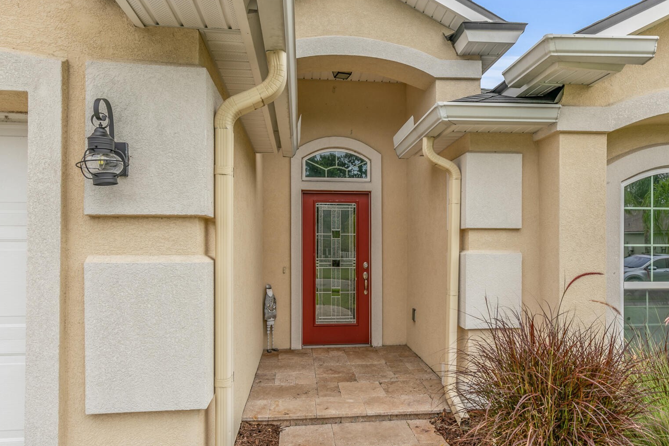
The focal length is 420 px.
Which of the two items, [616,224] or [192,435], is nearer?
[192,435]

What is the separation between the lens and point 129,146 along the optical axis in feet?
7.05

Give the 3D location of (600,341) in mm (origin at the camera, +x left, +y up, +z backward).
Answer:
(-2096, -933, -3184)

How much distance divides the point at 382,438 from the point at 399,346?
2825 mm

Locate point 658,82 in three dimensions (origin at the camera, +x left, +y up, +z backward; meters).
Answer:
(-3.10, 1.34, -4.01)

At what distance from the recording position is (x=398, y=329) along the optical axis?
249 inches

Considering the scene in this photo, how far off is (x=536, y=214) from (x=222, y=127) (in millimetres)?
3238

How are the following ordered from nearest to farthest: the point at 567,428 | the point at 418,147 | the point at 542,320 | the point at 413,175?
1. the point at 567,428
2. the point at 542,320
3. the point at 418,147
4. the point at 413,175

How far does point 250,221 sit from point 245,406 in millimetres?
1908

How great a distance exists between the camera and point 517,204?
4129 millimetres

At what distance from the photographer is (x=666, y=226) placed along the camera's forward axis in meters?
4.28

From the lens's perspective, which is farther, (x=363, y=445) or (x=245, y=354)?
(x=245, y=354)

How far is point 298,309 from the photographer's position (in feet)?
20.5

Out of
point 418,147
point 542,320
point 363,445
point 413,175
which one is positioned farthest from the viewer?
point 413,175

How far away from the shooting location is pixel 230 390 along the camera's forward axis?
239 centimetres

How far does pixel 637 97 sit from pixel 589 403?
3.02 m

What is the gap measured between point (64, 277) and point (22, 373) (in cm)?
66

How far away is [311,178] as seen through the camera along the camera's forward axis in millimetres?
6408

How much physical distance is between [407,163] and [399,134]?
1362 mm

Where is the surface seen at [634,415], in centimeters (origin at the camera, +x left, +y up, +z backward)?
(-194, -125, -259)

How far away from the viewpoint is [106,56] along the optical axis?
2.20 m

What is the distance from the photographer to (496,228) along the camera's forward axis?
412 centimetres

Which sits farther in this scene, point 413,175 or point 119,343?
point 413,175
